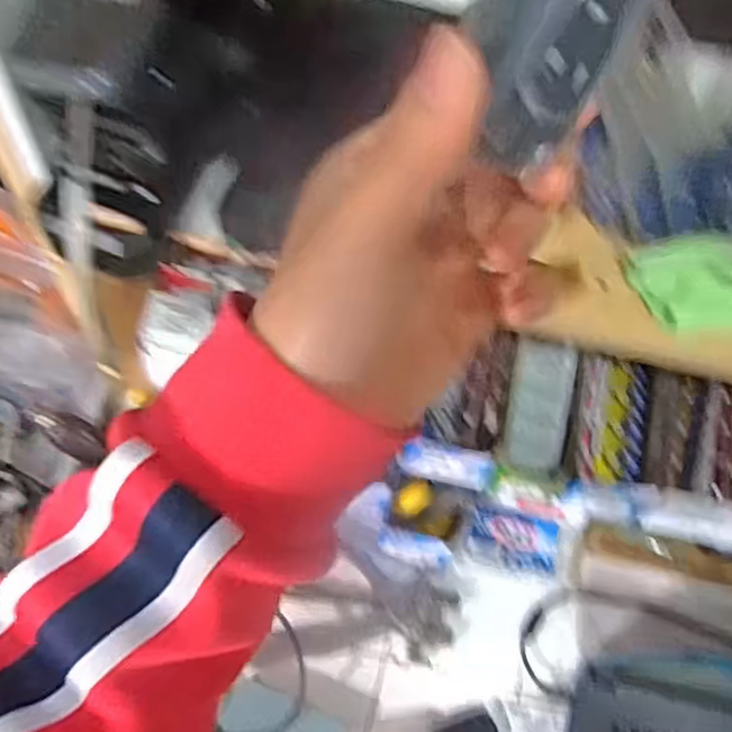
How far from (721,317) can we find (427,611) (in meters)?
0.337

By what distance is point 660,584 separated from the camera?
0.642m

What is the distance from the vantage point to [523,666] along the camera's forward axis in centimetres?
59.4

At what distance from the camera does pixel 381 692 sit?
582 millimetres

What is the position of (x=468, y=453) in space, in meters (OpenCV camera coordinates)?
(0.080, 0.074, 0.562)

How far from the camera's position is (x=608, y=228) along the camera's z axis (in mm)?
461

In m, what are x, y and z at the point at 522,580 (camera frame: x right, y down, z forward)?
(0.141, 0.197, 0.630)

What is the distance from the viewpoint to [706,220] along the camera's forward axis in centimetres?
44.9

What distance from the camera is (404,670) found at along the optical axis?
0.590 metres

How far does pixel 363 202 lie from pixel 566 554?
0.544 meters

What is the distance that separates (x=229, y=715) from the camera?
55.3 cm

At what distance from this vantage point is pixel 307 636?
605 millimetres

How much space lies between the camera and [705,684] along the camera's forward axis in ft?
1.891

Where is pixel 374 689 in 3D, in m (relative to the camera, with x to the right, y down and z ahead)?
(0.009, 0.276, 0.583)

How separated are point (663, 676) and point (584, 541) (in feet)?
0.453
